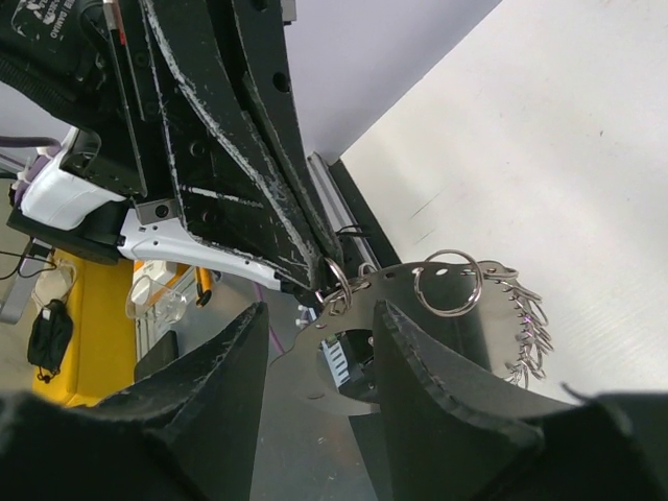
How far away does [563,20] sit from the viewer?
0.59 m

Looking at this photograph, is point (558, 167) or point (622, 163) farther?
point (558, 167)

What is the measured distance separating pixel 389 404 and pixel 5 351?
2.93 meters

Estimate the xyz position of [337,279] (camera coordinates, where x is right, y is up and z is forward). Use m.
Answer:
(0.001, -0.010, 0.154)

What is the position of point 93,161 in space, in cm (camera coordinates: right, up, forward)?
(-16.0, 5.9, 29.5)

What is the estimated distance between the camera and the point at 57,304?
2.43 m

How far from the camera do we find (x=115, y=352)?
2.41 m

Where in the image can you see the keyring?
(457, 311)

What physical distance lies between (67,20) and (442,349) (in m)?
0.24

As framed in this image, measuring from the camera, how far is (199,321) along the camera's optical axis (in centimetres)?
85.8

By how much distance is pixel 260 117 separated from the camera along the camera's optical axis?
0.559 ft

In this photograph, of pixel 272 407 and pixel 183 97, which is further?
pixel 272 407

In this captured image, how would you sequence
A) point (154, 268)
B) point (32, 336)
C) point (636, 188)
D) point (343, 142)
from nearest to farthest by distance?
point (636, 188)
point (343, 142)
point (154, 268)
point (32, 336)

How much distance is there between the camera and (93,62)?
23.1 cm

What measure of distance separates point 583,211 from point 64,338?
249.6 centimetres

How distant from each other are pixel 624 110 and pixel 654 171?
3.36 inches

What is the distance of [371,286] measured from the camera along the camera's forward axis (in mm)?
149

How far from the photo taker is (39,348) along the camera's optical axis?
7.516 ft
